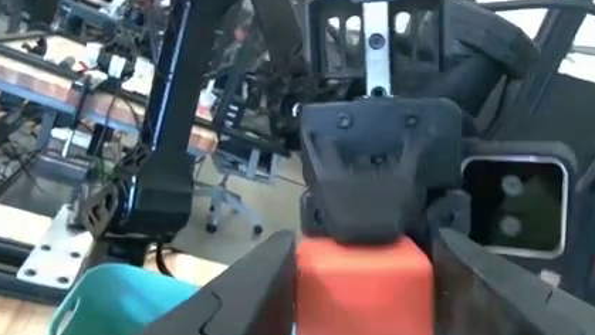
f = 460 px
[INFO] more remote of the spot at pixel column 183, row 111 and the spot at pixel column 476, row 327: The spot at pixel column 183, row 111.
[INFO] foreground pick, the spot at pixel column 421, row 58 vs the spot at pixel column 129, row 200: The spot at pixel column 421, row 58.
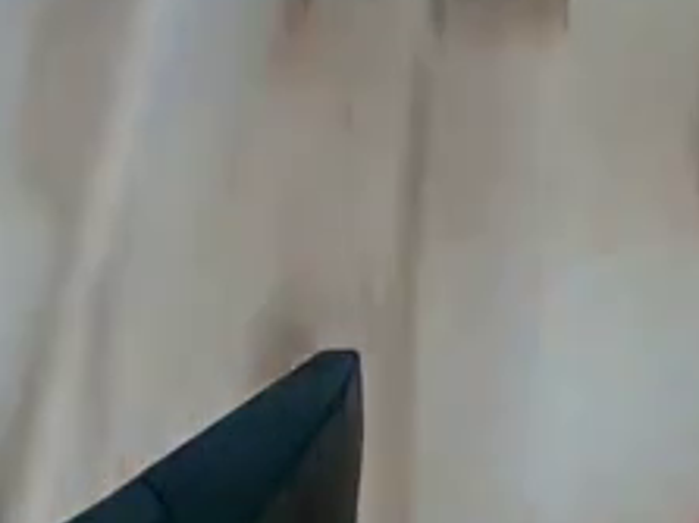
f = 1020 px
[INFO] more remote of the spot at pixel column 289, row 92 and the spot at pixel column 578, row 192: The spot at pixel column 289, row 92.
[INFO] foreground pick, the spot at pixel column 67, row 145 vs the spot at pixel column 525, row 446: The spot at pixel column 525, row 446.
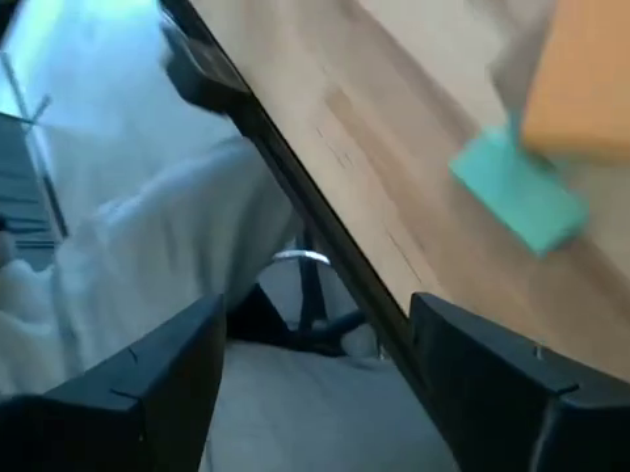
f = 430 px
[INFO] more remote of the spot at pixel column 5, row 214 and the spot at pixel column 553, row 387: The spot at pixel column 5, row 214.
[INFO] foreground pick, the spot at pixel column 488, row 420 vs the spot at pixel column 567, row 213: The spot at pixel column 488, row 420.
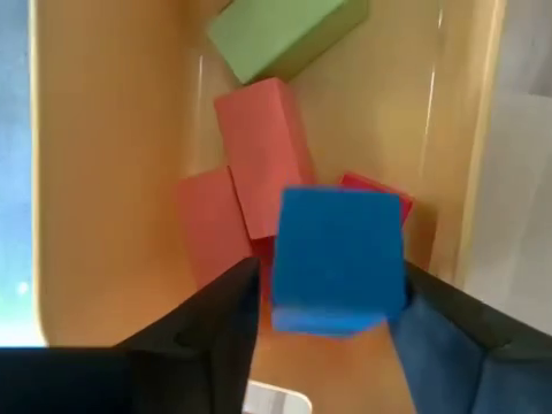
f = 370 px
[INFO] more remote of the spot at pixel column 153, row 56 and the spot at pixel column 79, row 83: The spot at pixel column 153, row 56.
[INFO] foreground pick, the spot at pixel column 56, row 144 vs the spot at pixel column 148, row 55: The spot at pixel column 56, row 144.
